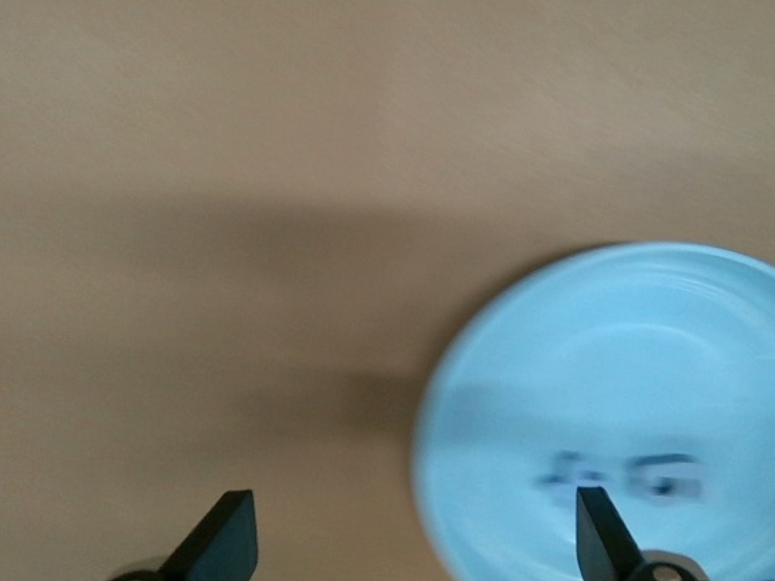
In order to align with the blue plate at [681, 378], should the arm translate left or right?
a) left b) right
b) right
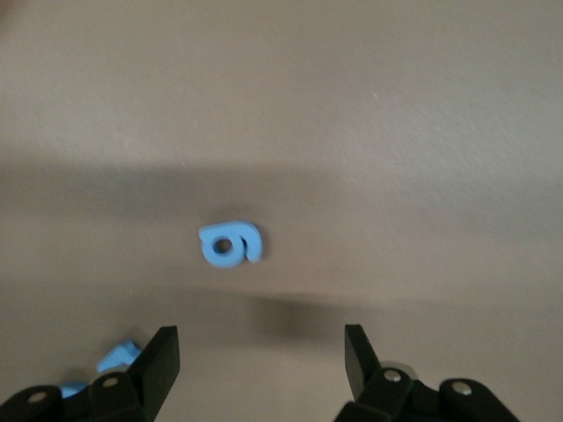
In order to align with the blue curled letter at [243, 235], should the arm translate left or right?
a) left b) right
a) left
